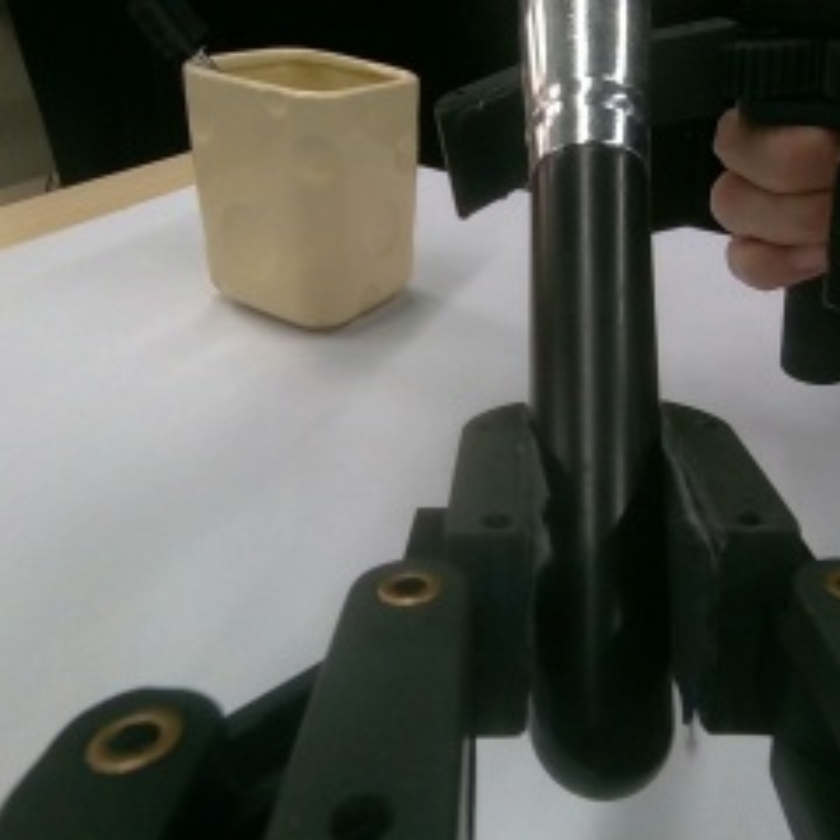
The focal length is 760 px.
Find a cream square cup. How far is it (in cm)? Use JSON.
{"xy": [302, 131], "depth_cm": 30.2}
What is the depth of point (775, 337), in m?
0.410
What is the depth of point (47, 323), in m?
0.340
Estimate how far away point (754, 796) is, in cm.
19.3
